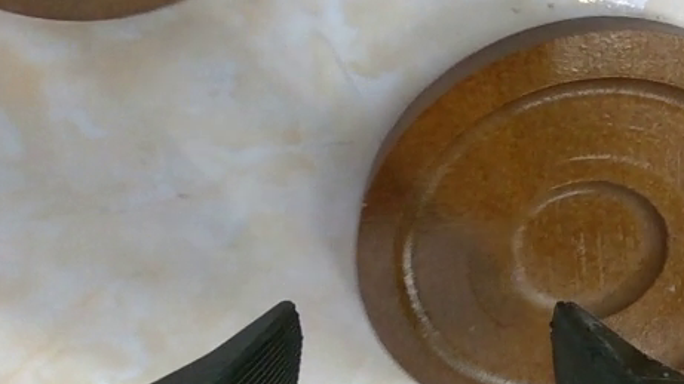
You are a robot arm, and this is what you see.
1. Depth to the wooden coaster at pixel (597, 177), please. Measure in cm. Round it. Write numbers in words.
fourteen centimetres
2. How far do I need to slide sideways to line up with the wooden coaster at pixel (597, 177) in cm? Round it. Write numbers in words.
right by four centimetres
